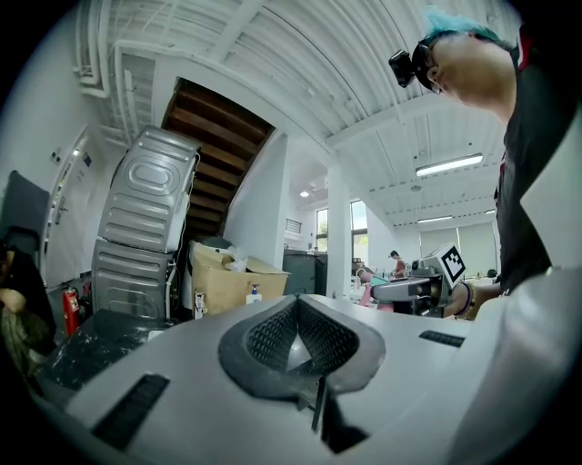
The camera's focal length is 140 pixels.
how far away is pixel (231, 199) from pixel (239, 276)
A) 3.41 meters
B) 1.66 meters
B

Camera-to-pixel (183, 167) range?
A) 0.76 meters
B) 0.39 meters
A

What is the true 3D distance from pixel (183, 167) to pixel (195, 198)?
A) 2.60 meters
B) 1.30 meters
B

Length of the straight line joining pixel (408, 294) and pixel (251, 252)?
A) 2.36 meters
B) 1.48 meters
B

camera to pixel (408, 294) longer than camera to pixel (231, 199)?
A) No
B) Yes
A

